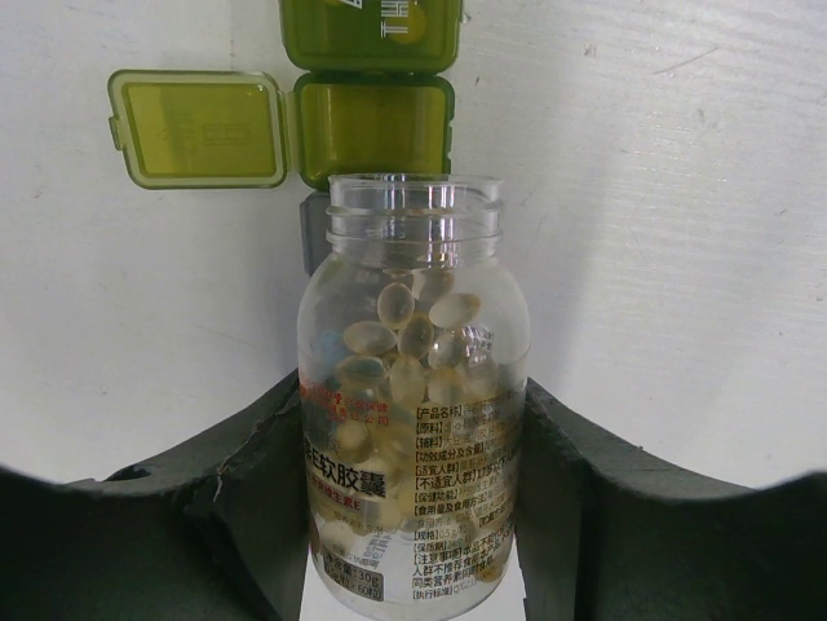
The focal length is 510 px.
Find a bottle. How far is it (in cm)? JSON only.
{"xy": [415, 316], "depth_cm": 9.3}
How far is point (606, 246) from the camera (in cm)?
15.8
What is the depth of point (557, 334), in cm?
17.5
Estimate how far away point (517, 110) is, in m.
0.14
